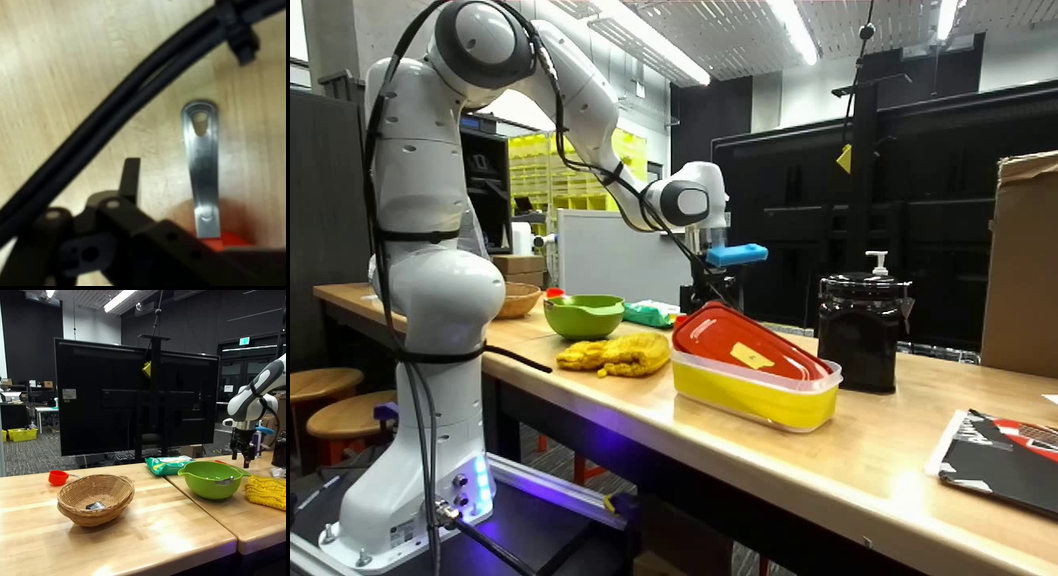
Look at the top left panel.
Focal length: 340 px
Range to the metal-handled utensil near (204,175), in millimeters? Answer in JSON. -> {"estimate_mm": 200}
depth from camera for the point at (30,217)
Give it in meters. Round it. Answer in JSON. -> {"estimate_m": 0.11}
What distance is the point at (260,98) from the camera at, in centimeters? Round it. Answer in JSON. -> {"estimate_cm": 18}
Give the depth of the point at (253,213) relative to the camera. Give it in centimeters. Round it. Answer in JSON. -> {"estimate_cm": 21}
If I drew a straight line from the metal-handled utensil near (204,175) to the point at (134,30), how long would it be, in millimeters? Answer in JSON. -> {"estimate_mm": 92}
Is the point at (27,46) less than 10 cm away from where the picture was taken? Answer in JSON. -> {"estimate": false}
